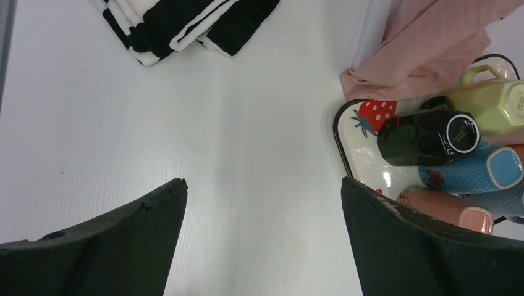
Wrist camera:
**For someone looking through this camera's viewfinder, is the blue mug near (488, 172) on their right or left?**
right

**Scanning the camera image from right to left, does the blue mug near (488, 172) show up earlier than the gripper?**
yes

